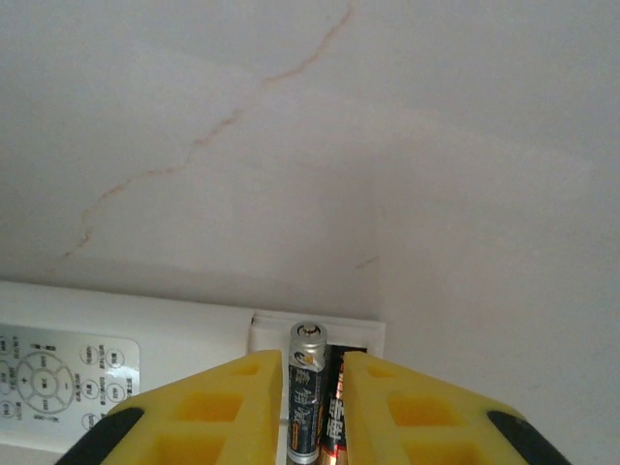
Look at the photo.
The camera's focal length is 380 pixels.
Along the camera's viewing axis, the spot at pixel (431, 361) is 11.7 centimeters out.
The depth of the spot at pixel (237, 138) is 11.7 centimeters.
Measured from the camera, the thin brown crack located at (198, 142) is 11.9 centimeters away.
The camera sees the spot at pixel (156, 43) at a depth of 11.6 centimeters.
Looking through the camera, the spot at pixel (323, 195) is about 11.5 centimeters away.
The estimated depth of the spot at pixel (17, 61) from the camera is 12.3 centimeters.
Relative to the camera, the spot at pixel (67, 430) sits at a depth of 11.8 centimeters.
